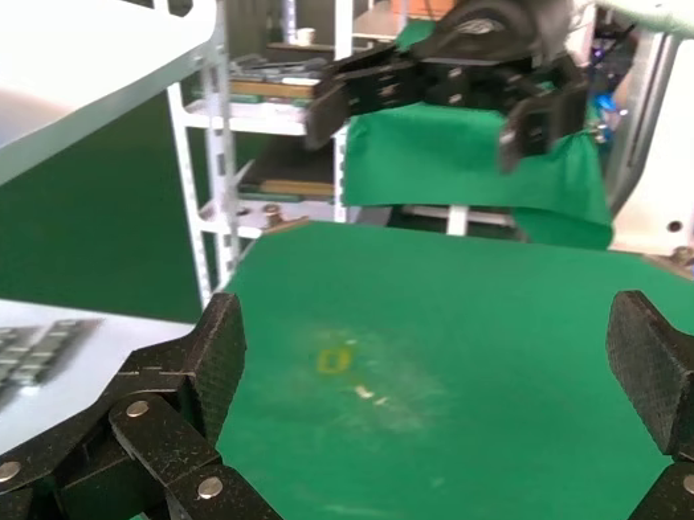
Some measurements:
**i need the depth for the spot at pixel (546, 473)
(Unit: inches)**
roughly 18.1 in

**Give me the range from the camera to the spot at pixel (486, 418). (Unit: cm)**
roughly 50.7 cm

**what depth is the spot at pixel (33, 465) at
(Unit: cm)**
roughly 9.7 cm

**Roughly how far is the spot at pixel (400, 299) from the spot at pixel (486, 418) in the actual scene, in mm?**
roughly 188 mm

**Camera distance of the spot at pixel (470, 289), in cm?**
roughly 67.6 cm

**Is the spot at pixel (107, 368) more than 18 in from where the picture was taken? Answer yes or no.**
yes

